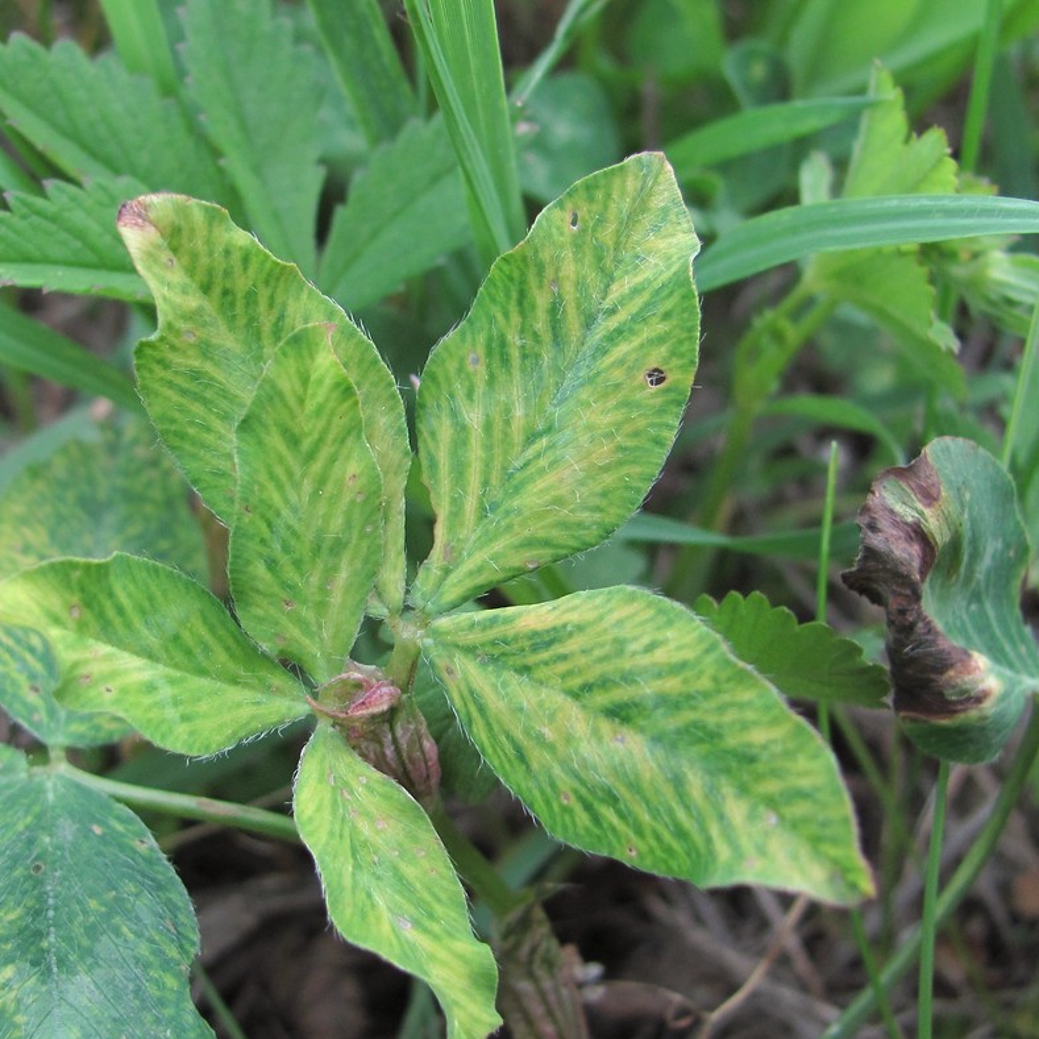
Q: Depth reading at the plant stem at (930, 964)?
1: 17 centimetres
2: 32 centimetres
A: 1
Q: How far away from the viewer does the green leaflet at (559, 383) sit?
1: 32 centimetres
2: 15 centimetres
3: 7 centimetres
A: 2
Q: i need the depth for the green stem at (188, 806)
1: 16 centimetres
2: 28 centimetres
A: 1
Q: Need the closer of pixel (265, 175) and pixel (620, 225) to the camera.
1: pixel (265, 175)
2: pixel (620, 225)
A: 2
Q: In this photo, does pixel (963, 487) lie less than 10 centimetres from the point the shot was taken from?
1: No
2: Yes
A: 1
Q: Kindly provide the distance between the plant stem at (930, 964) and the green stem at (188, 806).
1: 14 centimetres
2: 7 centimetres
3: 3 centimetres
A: 2
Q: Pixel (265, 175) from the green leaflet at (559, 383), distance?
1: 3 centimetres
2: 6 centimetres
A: 2
